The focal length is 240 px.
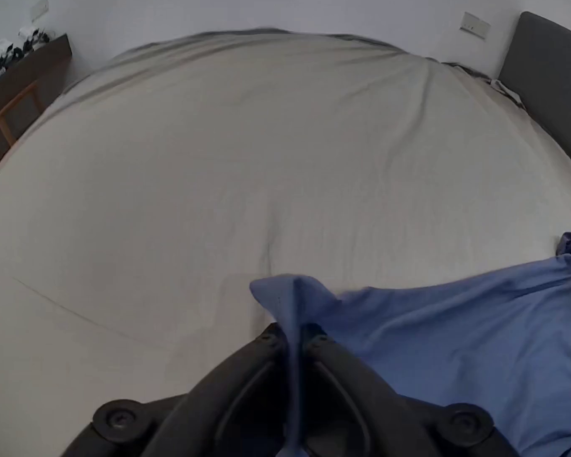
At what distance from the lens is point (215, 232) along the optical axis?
223mm

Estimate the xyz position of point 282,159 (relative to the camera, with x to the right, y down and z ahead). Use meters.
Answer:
(-0.004, -0.085, 0.284)

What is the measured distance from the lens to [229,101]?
0.371 metres

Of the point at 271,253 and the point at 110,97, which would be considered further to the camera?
the point at 110,97

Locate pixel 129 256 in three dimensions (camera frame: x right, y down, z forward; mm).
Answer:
(-156, 29, 206)

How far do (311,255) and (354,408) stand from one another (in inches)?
6.29

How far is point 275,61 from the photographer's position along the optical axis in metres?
0.509

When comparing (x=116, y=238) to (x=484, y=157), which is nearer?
(x=116, y=238)

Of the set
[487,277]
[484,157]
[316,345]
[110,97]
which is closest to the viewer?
[316,345]

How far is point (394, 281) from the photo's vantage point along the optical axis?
0.198 m

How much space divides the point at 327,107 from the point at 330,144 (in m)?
0.113

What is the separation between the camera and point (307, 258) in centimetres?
21.0

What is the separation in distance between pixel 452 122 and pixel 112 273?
0.618 metres

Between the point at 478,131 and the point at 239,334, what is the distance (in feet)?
1.906

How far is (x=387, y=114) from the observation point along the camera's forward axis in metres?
0.368

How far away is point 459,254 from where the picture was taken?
21.2cm

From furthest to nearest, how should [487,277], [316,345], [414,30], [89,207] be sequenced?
[414,30], [89,207], [487,277], [316,345]

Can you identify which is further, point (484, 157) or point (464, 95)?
point (464, 95)

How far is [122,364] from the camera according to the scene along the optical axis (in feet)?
0.492

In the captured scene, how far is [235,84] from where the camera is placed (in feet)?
1.377

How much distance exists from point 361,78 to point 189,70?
425 millimetres

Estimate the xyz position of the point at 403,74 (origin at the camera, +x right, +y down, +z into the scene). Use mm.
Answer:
(335, -442, 534)

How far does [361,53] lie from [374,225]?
0.714 meters
